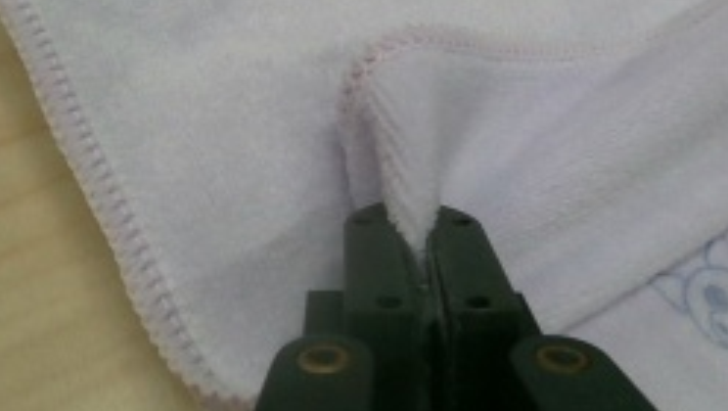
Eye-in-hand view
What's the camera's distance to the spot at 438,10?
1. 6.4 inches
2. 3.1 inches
1

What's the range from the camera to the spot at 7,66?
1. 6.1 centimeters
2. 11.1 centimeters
2

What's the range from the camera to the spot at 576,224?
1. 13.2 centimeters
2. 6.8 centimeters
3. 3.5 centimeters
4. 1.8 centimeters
1

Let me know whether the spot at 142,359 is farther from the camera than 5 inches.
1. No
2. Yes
1

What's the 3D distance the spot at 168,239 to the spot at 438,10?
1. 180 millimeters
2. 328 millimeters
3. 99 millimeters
3

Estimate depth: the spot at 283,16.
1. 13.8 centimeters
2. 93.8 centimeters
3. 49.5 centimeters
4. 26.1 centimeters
1

